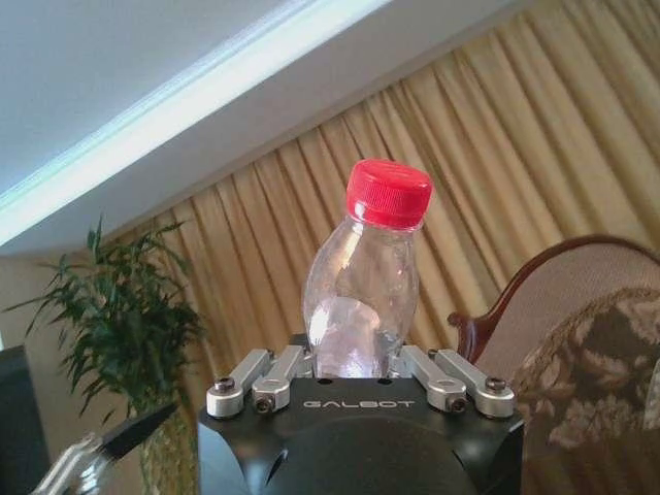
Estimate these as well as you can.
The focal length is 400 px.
* **the surface at (561, 321) range from camera:** 1.43 metres.
* **the surface at (108, 99) distance from lens:** 1.96 metres.
* **the surface at (440, 73)/the surface at (403, 50) farther from lens:** The surface at (440, 73).
